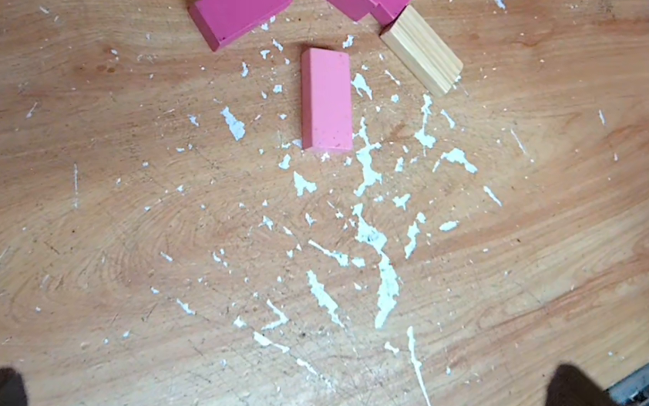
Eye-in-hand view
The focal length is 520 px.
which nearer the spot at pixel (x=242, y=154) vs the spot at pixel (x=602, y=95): The spot at pixel (x=242, y=154)
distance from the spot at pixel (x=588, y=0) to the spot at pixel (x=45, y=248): 47 cm
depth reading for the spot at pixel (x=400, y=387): 34 cm
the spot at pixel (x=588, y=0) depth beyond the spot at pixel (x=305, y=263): 15 cm
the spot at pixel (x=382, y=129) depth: 35 cm
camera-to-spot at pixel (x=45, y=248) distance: 25 cm
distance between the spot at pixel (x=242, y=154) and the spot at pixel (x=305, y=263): 7 cm
